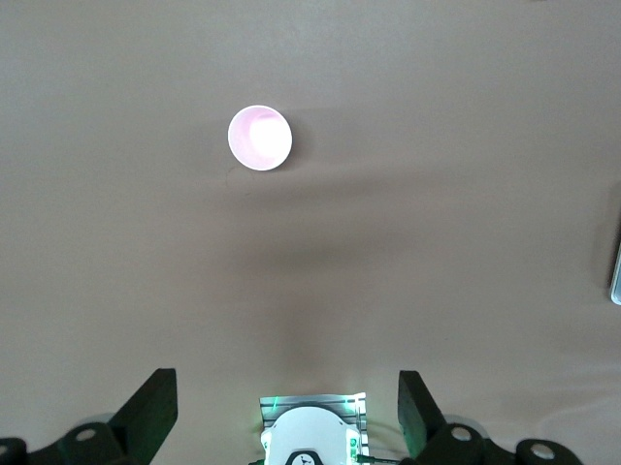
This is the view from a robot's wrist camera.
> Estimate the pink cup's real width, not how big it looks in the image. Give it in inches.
3.2
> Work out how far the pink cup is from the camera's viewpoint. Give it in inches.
19.9
